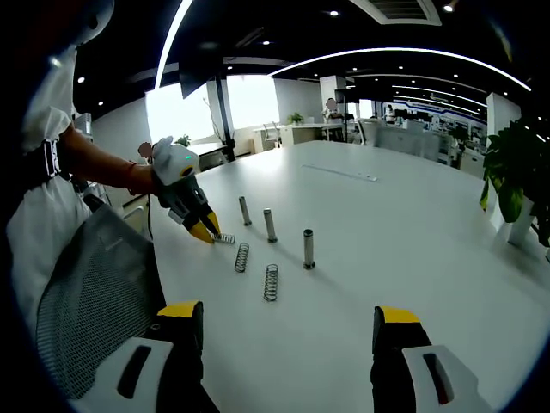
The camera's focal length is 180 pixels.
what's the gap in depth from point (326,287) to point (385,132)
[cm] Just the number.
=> 72.0
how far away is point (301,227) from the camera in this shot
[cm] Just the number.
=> 33.2
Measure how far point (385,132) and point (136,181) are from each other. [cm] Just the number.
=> 124.6
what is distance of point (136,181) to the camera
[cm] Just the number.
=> 24.3
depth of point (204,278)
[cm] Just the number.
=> 24.6
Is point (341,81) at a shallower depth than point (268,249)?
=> No
